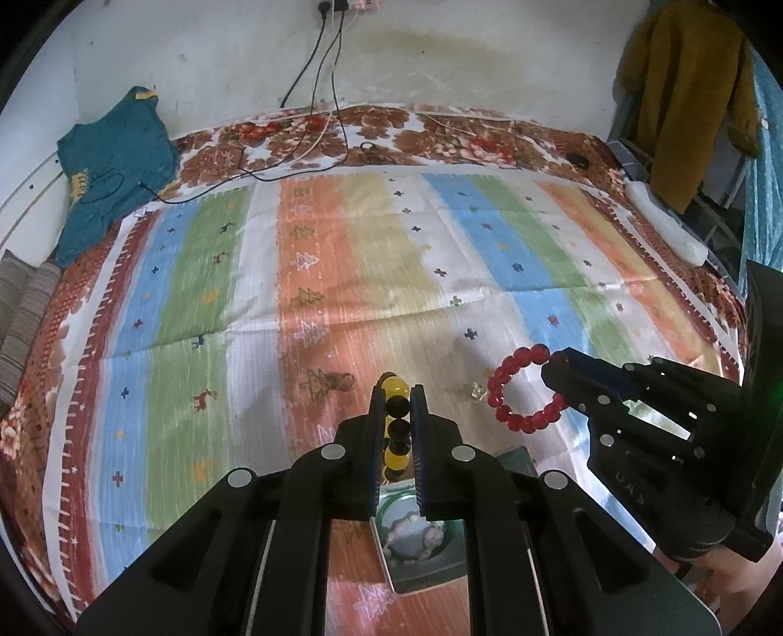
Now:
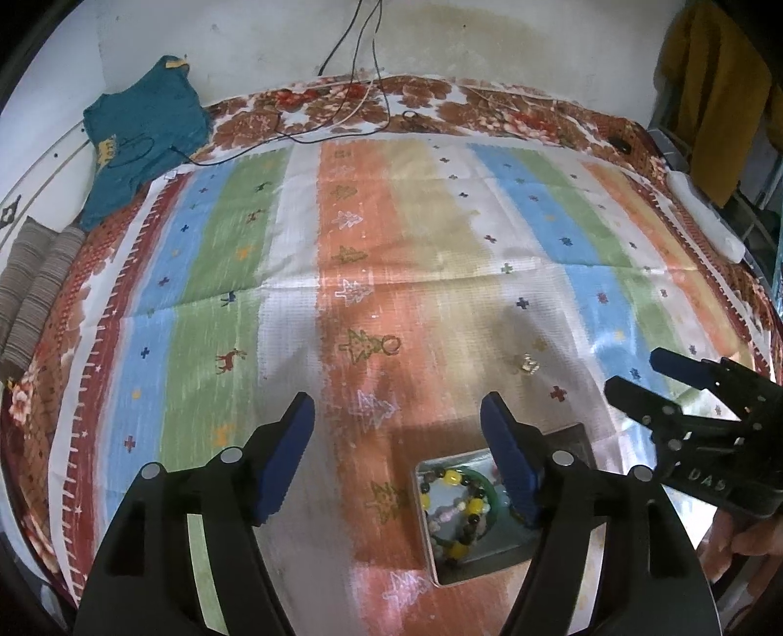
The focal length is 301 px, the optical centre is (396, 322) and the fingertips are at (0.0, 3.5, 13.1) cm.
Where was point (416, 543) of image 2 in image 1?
[377, 558]
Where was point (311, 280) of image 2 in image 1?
[272, 322]
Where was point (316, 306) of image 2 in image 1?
[278, 348]
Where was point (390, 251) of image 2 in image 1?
[345, 290]
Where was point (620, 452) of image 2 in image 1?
[573, 469]
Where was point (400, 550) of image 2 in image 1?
[366, 565]
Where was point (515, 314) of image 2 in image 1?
[463, 345]
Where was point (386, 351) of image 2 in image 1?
[342, 388]
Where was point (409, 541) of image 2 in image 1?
[373, 557]
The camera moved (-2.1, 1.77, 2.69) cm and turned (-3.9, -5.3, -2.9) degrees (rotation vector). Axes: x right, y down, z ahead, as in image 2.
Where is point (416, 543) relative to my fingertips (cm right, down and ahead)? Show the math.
In image 1: (377, 558)
Lens distortion: too large to triangulate
Depth by eye ~ 19.1 cm
Right of the camera ~ 1.5 cm
Down from the camera ~ 17.5 cm
Offset = (right, down, depth) - fingertips = (1.5, 17.5, 19.1) - (0.0, 3.5, 13.1) = (1.5, 14.0, 6.0) cm
Between the fingers? no
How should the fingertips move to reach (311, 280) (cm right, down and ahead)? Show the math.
In image 1: (272, 322)
Lens distortion: too large to triangulate
Depth by eye ~ 33.1 cm
Right of the camera ~ -9.7 cm
Down from the camera ~ -4.8 cm
Offset = (right, down, depth) - fingertips = (-9.7, -4.8, 33.1) - (0.0, 3.5, 13.1) = (-9.7, -8.3, 20.0) cm
Between the fingers? no
